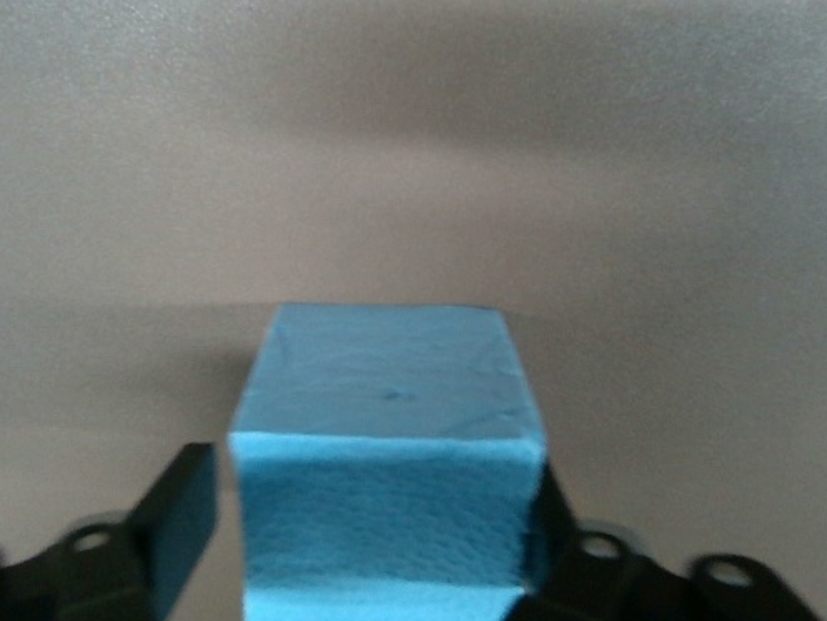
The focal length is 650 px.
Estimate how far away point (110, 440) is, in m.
0.183
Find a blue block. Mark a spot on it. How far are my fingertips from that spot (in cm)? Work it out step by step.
Where the fingertips would meet: pixel (364, 497), depth ≈ 16.4 cm
Blue block: pixel (386, 438), depth ≈ 11.5 cm
Ahead = object depth - fingertip depth = 11.5 - 16.4 = -4.9 cm
Right of the fingertips ≈ 0.7 cm
Down from the fingertips ≈ -2.9 cm
Straight-line distance = √(ahead² + right² + down²) = √((-4.9)² + 0.7² + (-2.9)²) = 5.7 cm
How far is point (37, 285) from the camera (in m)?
0.168
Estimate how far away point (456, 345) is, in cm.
15.0
